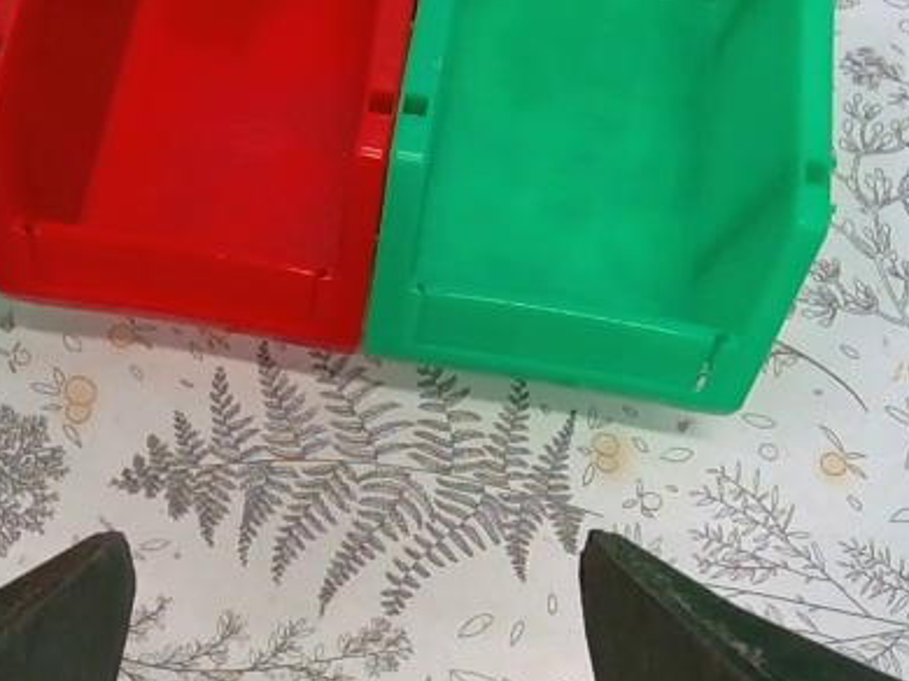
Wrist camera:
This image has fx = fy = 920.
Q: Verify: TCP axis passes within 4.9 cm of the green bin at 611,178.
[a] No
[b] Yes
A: a
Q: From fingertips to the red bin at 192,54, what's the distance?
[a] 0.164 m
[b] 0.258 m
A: b
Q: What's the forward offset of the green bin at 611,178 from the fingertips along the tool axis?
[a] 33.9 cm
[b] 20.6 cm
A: b
